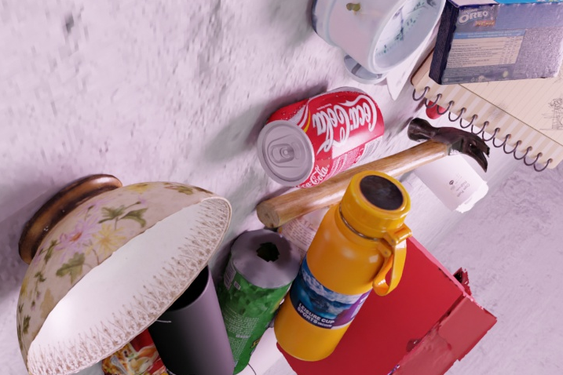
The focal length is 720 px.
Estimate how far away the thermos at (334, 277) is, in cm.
72.6
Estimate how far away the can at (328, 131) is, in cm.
57.2
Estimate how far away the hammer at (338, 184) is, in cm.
78.9
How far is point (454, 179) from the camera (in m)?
1.175
